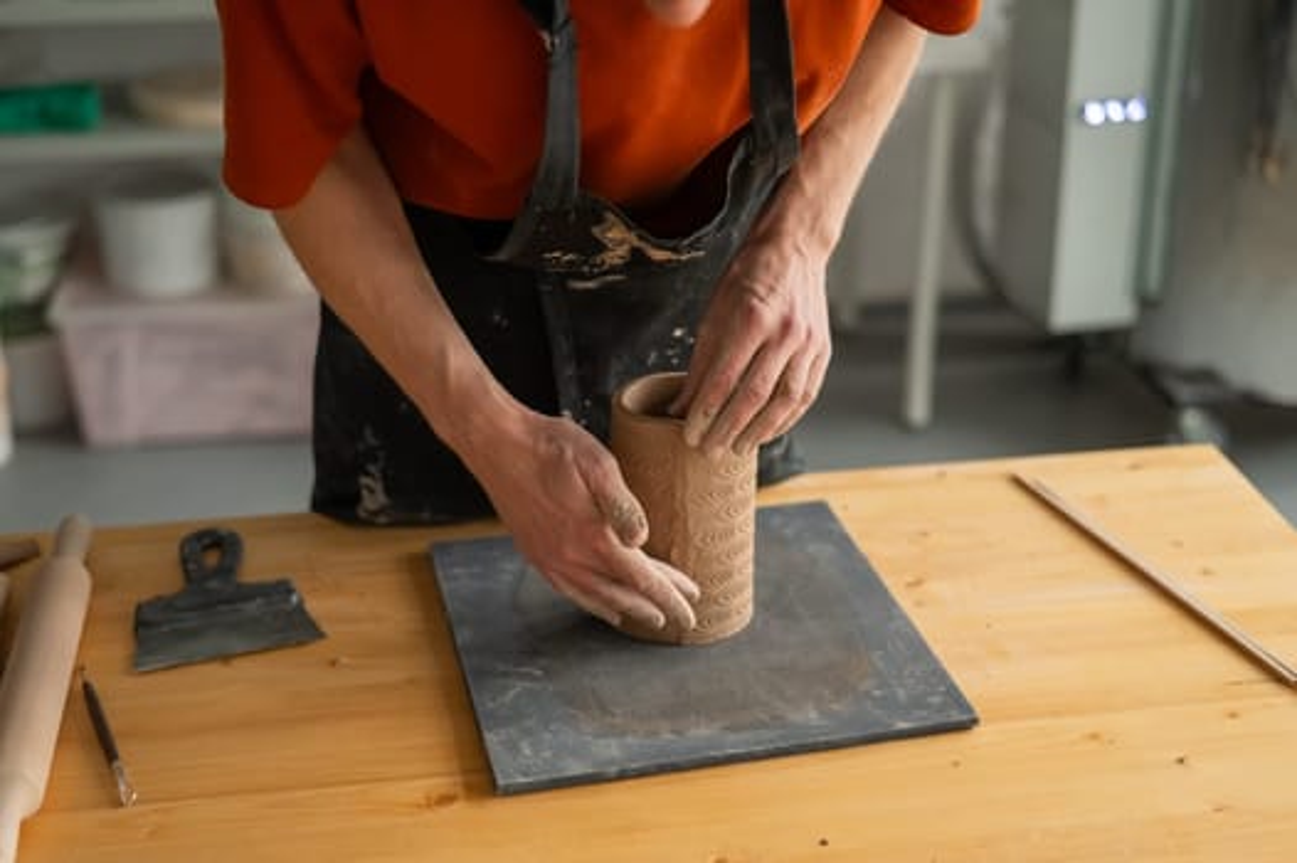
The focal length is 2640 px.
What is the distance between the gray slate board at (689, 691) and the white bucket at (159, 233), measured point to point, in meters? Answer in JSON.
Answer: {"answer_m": 1.984}
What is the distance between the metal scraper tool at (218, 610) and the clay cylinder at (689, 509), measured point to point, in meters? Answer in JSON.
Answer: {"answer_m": 0.342}
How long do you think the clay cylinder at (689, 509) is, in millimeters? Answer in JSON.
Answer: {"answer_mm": 179}
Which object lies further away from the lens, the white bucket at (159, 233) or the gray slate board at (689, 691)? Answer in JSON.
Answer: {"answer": "white bucket"}
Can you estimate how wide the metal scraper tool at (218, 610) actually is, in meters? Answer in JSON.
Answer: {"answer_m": 0.113}
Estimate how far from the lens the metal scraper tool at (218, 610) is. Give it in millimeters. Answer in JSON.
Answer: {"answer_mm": 1821}
